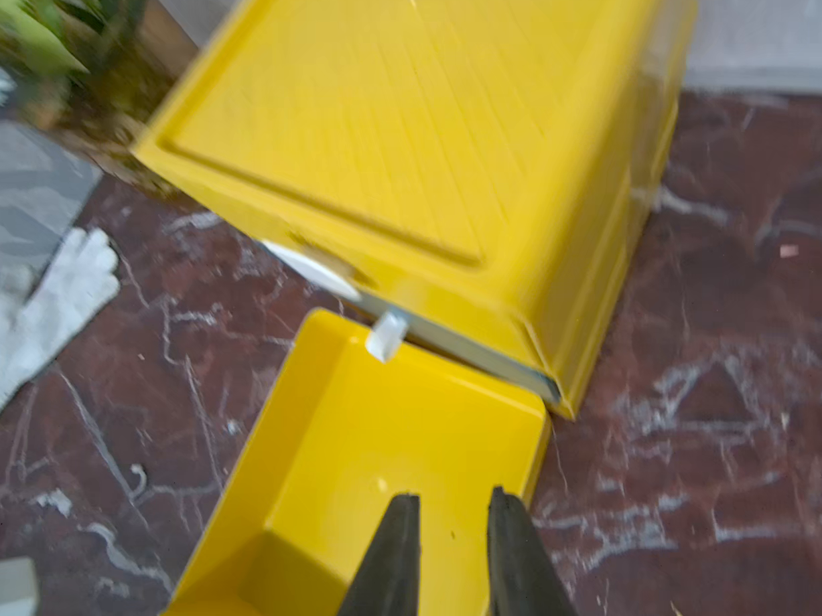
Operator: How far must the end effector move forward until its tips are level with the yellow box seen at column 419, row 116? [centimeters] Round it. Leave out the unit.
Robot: 10
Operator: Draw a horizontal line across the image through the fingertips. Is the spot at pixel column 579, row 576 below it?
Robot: yes
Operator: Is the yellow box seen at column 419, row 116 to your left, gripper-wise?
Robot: yes
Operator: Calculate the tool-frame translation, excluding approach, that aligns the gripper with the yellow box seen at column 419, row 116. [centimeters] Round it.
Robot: left 1, up 6
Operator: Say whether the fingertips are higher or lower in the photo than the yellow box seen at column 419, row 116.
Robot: lower
